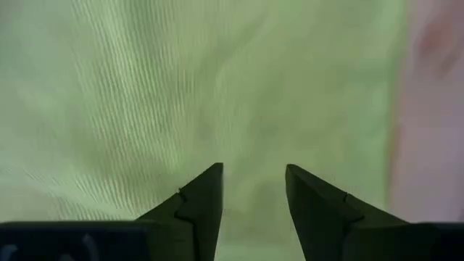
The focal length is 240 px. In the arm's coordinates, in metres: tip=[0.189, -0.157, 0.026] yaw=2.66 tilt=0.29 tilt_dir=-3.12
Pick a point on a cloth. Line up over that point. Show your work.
Cloth: at (181, 86)
Where the gripper would land: (241, 157)
Offset right in the picture ≈ -0.031 m
Offset up in the picture ≈ 0.040 m
Picture right, in the arm's axes = (cos(yaw), sin(yaw)) = (cos(2.66), sin(2.66)) = (-0.886, 0.463)
Picture up, in the arm's axes = (-sin(yaw), cos(yaw)) = (-0.463, -0.886)
Move = offset right · picture right + offset up · picture up = -0.031 · (-0.886, 0.463) + 0.040 · (-0.463, -0.886) = (0.009, -0.050) m
New position = tip + move = (0.189, -0.157) + (0.009, -0.050) = (0.198, -0.207) m
Distance to move = √(0.009² + (-0.050)²) = 0.051 m
Already lined up (within 0.02 m)? 0.051 ≥ 0.02, so no
